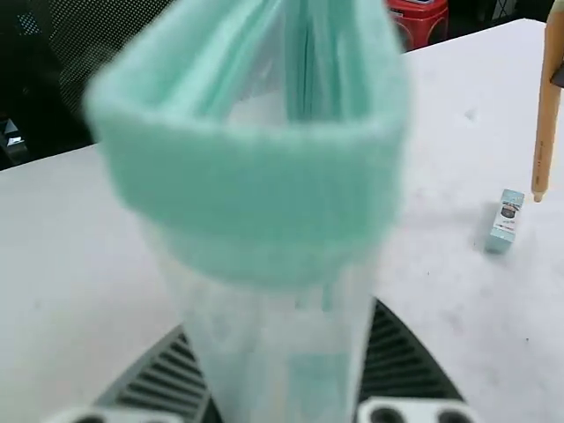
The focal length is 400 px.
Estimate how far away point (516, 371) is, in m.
0.219
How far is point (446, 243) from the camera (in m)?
0.284
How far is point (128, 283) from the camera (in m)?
0.295
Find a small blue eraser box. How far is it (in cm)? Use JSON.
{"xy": [506, 222], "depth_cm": 28.6}
